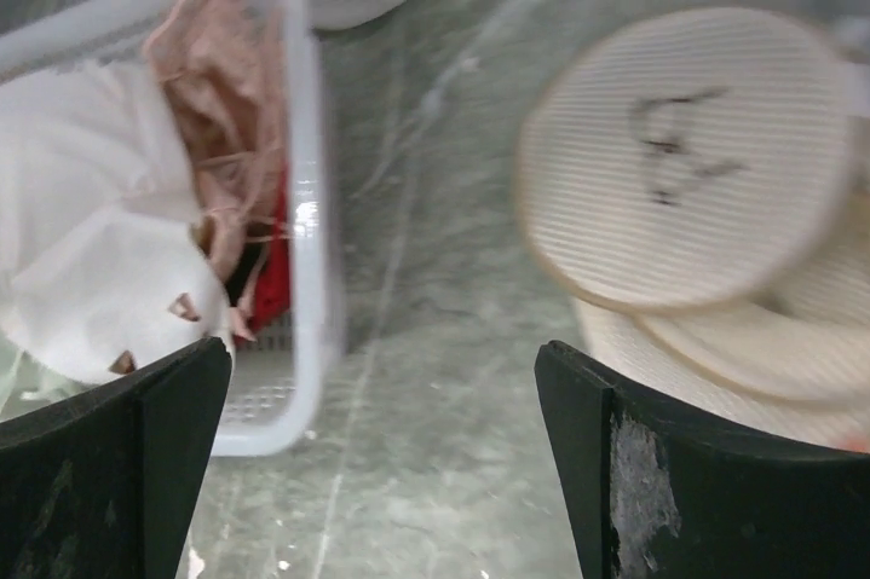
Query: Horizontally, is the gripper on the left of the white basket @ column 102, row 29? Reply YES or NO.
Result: NO
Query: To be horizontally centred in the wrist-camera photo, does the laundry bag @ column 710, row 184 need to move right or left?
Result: left
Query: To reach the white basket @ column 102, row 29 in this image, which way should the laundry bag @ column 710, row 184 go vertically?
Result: up
